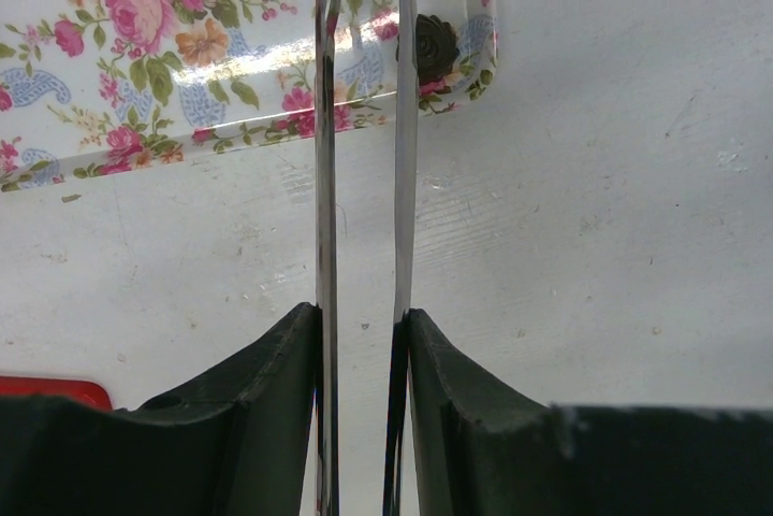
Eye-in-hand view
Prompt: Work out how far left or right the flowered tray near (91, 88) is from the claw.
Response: Estimate: 14.3 cm left.

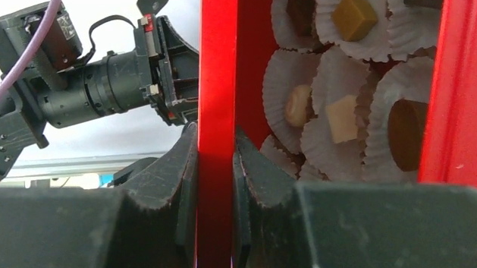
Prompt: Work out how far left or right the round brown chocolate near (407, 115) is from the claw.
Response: Estimate: 10.1 cm right.

